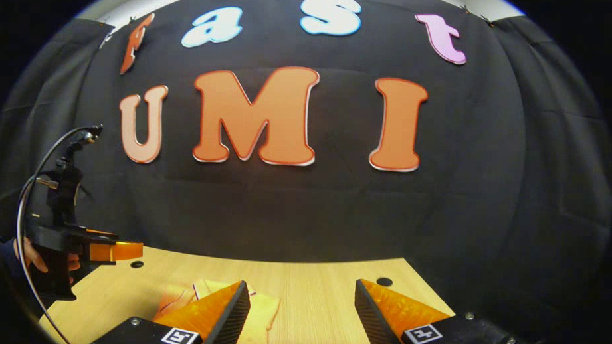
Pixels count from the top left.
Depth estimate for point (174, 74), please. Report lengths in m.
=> Roughly 0.504 meters.
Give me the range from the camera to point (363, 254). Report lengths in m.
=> About 0.624 meters from the camera.
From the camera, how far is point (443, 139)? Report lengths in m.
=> Maybe 0.527 meters.
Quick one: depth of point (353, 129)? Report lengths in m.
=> Close to 0.529 meters.
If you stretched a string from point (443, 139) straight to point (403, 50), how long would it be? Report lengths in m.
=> I'd say 0.319 meters.
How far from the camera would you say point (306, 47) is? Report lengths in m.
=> It's roughly 0.488 meters from the lens.
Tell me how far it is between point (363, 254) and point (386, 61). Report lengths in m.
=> That's roughly 0.664 meters.
